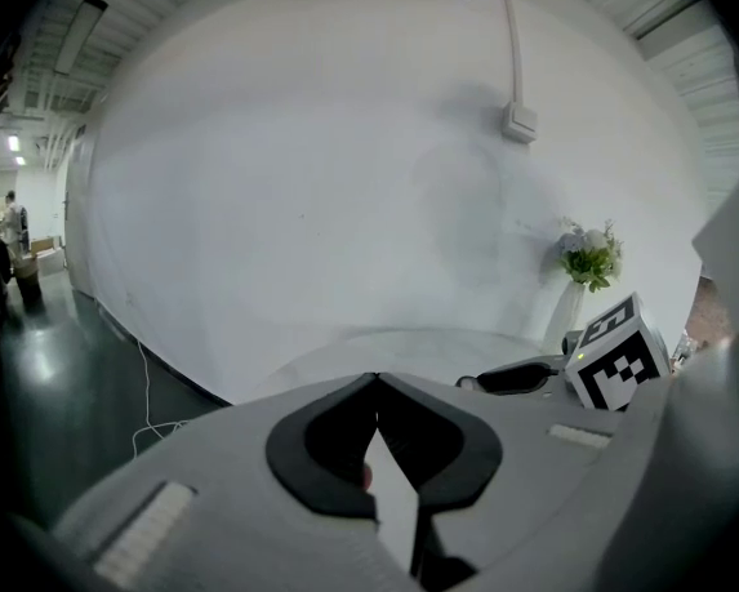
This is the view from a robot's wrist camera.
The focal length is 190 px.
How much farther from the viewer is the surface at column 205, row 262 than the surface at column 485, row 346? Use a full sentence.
The surface at column 205, row 262 sits deeper in the scene than the surface at column 485, row 346, by 14 cm.
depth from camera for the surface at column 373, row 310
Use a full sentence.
The surface at column 373, row 310 has a depth from the camera of 54 cm.
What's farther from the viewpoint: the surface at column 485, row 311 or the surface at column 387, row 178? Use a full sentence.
Measured from the camera, the farther of the surface at column 485, row 311 and the surface at column 387, row 178 is the surface at column 485, row 311.
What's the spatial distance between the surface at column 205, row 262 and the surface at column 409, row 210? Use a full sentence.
Measured point to point, the surface at column 205, row 262 and the surface at column 409, row 210 are 71 cm apart.
